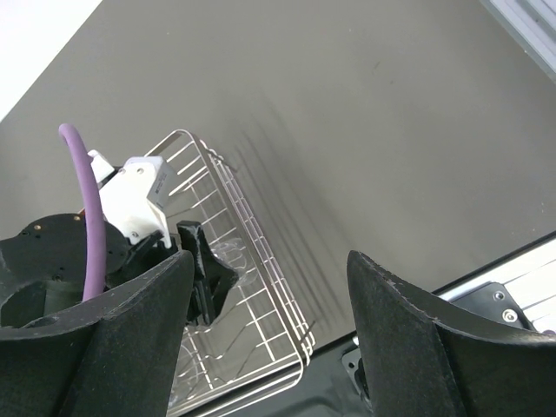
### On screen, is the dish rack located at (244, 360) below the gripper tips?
Yes.

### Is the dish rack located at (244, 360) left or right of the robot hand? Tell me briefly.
Compared with the jaws, the dish rack located at (244, 360) is off to the left.

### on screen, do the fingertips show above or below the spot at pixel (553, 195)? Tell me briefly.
In the photo, the fingertips are below the spot at pixel (553, 195).

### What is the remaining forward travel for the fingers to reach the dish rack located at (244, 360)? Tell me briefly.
The axial distance from the jaws to the dish rack located at (244, 360) is 7 centimeters.

